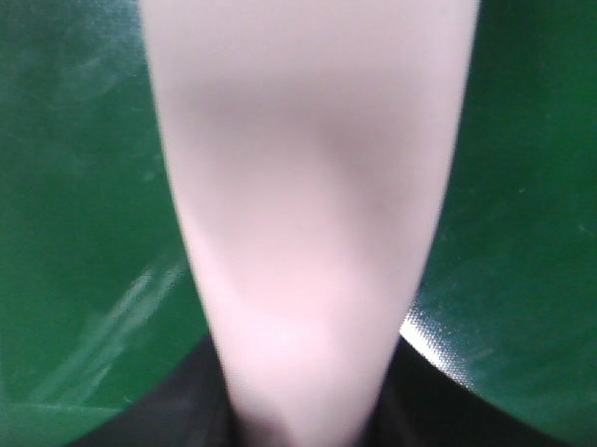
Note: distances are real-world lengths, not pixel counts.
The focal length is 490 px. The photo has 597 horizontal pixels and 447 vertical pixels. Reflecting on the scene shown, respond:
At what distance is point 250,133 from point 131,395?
152 millimetres

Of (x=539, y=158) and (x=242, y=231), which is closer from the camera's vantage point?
(x=242, y=231)

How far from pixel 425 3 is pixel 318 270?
0.134 ft

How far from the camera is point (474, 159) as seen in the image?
0.14 meters

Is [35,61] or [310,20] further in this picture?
[35,61]

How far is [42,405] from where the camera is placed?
0.19 m

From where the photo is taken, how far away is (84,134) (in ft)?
0.49

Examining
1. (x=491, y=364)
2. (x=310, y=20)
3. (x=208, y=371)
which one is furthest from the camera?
(x=491, y=364)

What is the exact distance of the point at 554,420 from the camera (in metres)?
0.18

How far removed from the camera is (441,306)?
16.1 centimetres

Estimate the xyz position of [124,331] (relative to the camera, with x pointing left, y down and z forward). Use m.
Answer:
(0.061, 0.038, 0.175)

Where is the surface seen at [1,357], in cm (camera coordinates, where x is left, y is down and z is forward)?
(11.0, 5.0, 18.4)

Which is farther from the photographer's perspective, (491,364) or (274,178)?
(491,364)

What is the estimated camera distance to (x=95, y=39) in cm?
13.8

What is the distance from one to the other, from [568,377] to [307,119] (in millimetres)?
151

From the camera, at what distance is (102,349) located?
0.587 ft

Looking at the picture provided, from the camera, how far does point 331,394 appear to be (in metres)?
0.08

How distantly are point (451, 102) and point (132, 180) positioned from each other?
0.321ft

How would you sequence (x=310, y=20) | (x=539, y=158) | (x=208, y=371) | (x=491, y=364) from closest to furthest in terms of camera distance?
(x=310, y=20), (x=208, y=371), (x=539, y=158), (x=491, y=364)

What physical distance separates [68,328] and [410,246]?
141mm

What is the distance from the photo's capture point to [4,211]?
160 millimetres

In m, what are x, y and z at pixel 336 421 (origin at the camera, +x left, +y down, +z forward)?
(-0.006, 0.032, 0.081)
